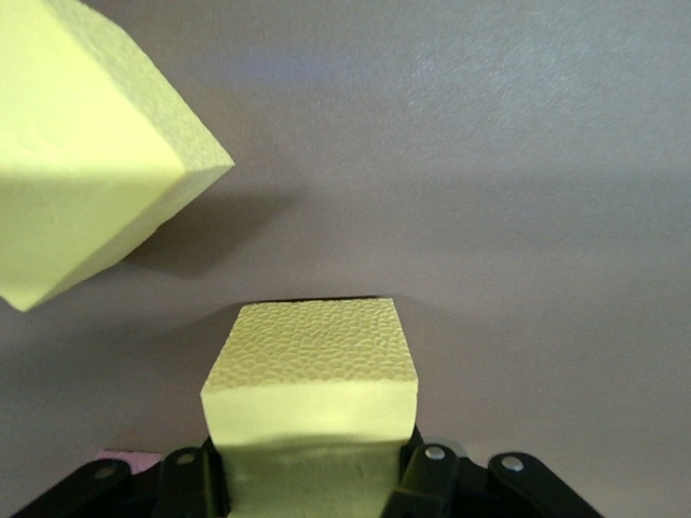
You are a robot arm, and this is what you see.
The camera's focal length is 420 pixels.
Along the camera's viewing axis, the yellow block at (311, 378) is 113mm out.
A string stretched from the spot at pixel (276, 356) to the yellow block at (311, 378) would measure 17mm.
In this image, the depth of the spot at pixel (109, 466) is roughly 108mm.
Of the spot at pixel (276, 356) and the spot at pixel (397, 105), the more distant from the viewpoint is the spot at pixel (397, 105).
